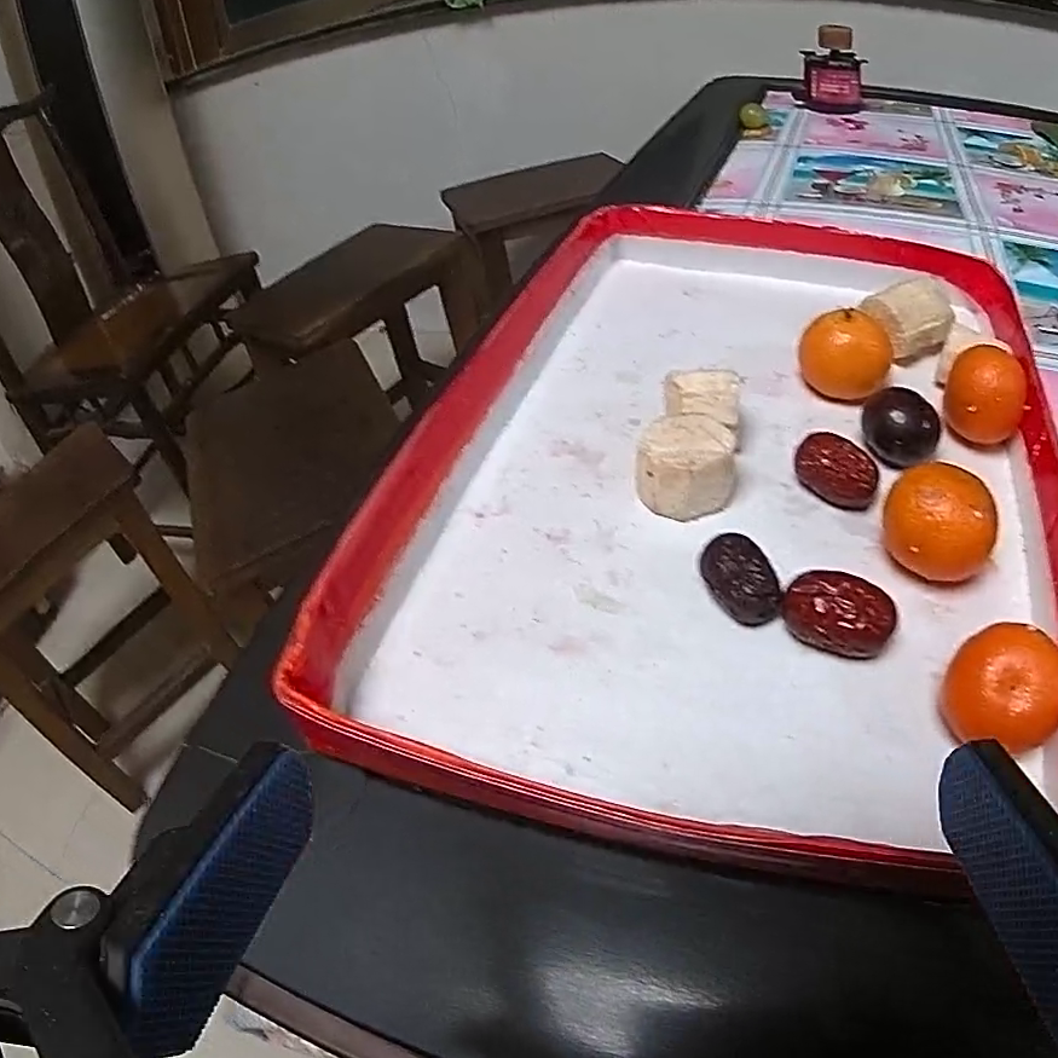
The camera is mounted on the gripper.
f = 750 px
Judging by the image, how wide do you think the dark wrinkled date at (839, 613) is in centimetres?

2.2 cm

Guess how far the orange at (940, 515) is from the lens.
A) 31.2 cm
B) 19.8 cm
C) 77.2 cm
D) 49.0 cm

B) 19.8 cm

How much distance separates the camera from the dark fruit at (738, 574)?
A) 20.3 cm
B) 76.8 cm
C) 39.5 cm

A) 20.3 cm

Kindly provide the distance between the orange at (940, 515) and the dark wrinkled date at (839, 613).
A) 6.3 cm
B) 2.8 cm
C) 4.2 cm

C) 4.2 cm

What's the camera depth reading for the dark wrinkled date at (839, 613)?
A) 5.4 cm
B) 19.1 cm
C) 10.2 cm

B) 19.1 cm

